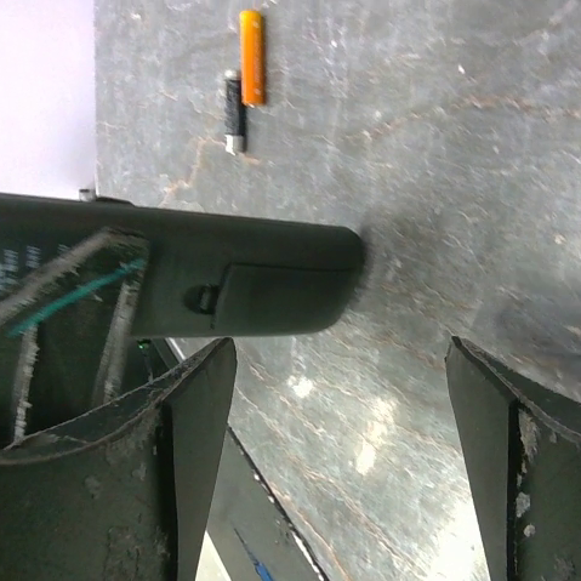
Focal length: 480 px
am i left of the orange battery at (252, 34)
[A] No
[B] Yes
[A]
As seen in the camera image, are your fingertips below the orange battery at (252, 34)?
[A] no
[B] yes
[B]
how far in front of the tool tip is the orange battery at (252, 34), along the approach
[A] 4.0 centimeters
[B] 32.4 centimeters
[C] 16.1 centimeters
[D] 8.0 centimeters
[C]
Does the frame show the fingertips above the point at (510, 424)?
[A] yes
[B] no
[A]
